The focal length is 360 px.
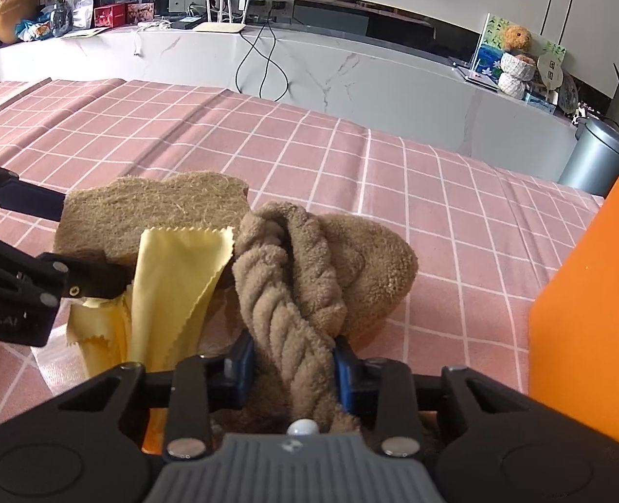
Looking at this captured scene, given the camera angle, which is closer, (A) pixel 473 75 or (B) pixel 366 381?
(B) pixel 366 381

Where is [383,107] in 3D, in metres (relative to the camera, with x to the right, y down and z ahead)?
(0.272, -0.526, 1.244)

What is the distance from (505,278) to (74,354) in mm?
280

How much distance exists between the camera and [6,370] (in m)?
0.14

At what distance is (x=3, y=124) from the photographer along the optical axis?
0.33 m

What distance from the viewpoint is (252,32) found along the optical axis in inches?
46.05

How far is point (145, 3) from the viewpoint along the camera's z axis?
1280mm

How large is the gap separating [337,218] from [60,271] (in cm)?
11.6

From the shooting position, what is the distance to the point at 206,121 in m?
0.35

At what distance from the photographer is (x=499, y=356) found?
19.3 cm

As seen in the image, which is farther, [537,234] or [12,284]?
[537,234]

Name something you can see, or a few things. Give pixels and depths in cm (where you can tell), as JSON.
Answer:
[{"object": "brown towel", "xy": [300, 279], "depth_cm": 12.9}, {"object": "orange box", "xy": [607, 332]}, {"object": "yellow cloth", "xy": [176, 279], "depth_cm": 14.5}]

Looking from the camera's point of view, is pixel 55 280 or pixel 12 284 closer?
pixel 12 284

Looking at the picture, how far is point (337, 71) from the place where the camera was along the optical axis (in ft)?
3.89

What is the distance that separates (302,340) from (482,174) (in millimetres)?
330

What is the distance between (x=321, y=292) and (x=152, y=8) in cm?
178.7

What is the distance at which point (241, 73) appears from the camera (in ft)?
4.06

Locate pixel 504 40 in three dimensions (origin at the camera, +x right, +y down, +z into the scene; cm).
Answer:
(77.0, -82.2, 110.0)
